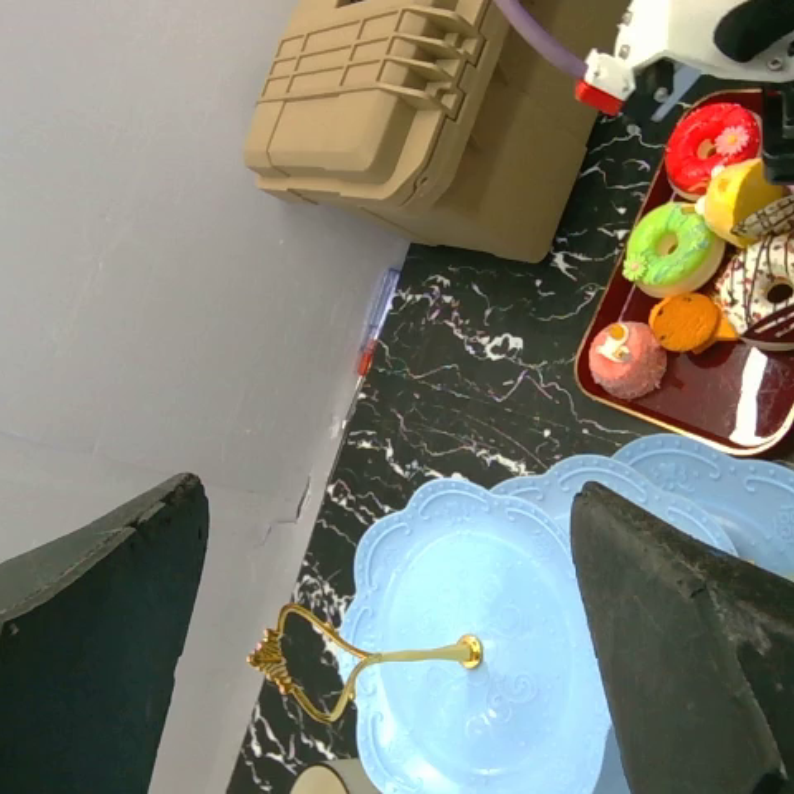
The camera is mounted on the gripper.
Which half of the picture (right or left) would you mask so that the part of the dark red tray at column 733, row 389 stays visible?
left
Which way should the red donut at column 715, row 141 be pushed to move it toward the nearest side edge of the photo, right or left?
right
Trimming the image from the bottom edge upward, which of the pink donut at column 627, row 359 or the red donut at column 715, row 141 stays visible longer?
the red donut
